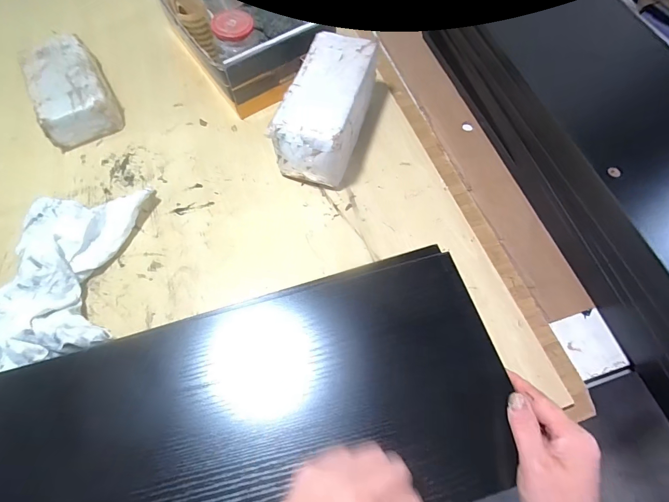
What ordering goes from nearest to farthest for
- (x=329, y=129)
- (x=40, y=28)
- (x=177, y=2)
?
(x=329, y=129) → (x=177, y=2) → (x=40, y=28)

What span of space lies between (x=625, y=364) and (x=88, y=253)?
705 millimetres

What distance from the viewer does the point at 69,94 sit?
56.5 cm

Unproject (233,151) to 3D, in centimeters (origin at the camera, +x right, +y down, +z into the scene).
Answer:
(-16.7, -16.5, 59.0)

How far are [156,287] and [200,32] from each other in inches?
16.64

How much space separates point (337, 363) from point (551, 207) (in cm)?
37.4

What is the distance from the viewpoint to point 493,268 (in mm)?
483

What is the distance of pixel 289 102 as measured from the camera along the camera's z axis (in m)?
0.493

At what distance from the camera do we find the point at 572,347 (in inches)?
17.76

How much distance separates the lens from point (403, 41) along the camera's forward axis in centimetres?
73.9

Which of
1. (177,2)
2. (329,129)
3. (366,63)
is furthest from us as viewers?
(177,2)

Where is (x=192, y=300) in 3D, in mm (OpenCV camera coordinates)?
(-189, 65, 476)

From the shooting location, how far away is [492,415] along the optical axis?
0.327 metres

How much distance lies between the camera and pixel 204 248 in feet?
1.681

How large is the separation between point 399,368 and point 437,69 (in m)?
0.599

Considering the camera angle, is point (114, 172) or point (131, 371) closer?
point (114, 172)

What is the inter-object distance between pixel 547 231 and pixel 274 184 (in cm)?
41.5

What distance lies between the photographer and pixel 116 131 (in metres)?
0.614

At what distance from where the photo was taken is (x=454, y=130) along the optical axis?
0.625m

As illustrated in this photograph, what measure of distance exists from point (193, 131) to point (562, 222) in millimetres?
589

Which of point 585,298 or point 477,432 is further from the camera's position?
point 585,298

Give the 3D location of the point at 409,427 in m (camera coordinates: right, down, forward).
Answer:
(0.073, 0.171, 0.346)

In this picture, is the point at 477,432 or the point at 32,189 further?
the point at 32,189
